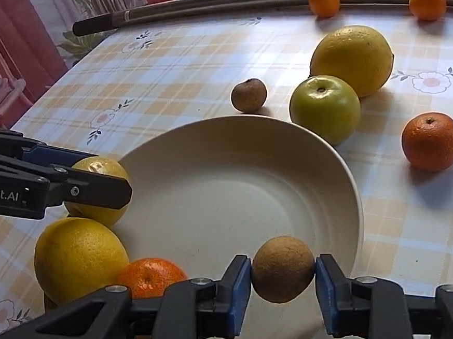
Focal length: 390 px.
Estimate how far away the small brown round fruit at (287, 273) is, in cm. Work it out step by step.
Actual span ≈ 2.0 cm
Endpoints: (257, 251), (306, 287)
Span in the image = sqrt((306 - 257)^2 + (287 - 251)^2) = 61 px
Depth = focal length * actual span / span in the image = 390 * 2.0 / 61 = 12.8 cm
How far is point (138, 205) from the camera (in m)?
0.254
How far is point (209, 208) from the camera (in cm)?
24.2
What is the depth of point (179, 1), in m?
0.512
